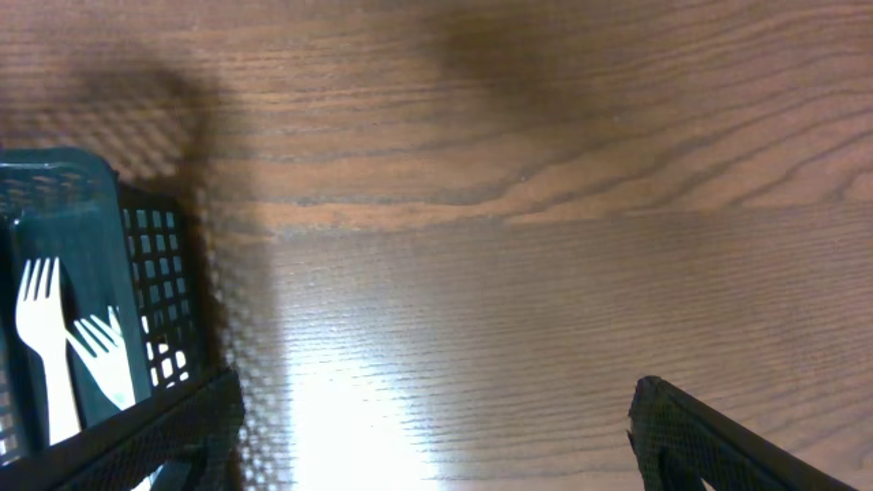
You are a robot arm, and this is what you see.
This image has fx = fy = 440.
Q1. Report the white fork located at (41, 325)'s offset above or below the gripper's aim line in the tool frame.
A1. Down: 75 millimeters.

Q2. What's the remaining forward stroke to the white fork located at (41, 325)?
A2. 135 millimeters.

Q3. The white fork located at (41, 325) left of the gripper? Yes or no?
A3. Yes.

